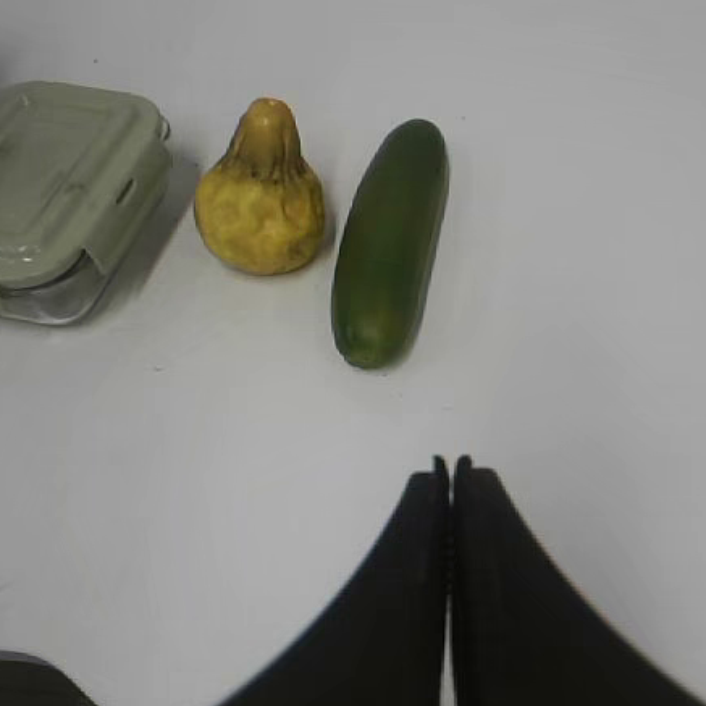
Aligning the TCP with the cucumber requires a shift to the left.
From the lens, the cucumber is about 40.7cm away.
